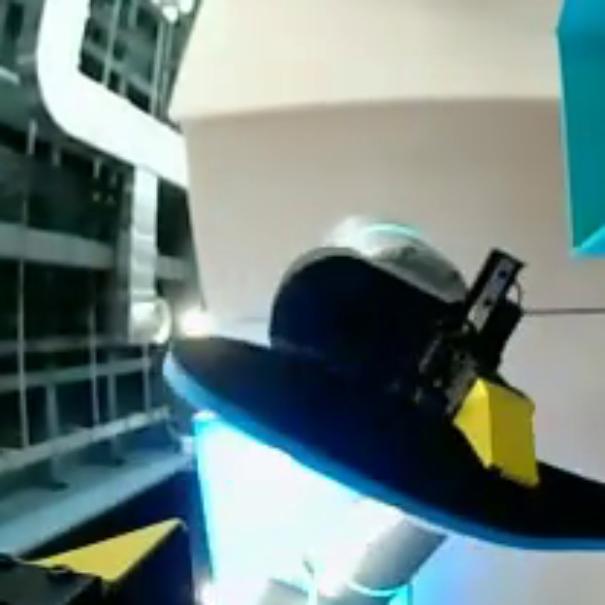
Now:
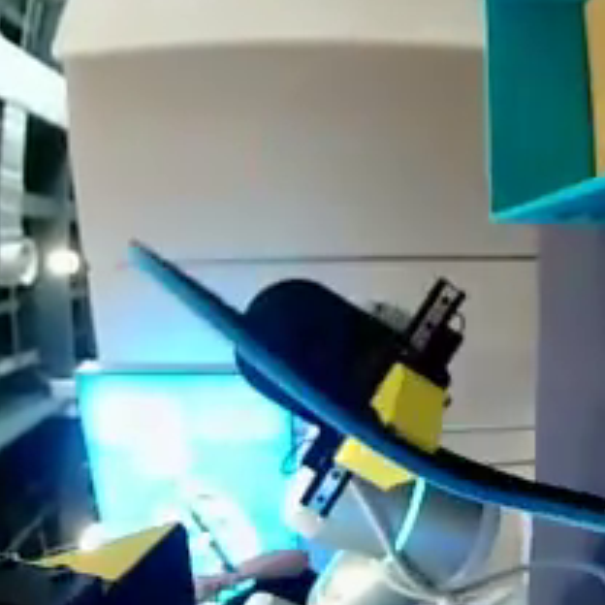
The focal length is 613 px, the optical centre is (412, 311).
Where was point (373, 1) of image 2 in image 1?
[476, 58]
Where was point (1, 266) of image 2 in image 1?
[133, 324]
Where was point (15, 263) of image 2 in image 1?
[148, 322]
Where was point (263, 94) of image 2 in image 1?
[374, 153]
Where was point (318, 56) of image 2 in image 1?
[426, 114]
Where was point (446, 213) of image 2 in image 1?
[561, 267]
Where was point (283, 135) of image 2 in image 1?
[397, 192]
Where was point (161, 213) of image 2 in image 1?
[280, 270]
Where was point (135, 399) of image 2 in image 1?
[250, 448]
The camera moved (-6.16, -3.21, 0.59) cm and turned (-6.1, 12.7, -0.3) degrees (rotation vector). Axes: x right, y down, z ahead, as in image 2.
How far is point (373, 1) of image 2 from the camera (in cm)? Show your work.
Match in image 1: (476, 58)
Lens distortion: too large to triangulate
Estimated depth ≈ 155.1 cm
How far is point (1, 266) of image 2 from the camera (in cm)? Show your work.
Match in image 1: (133, 324)
Lens distortion: too large to triangulate
Estimated depth ≈ 531.4 cm
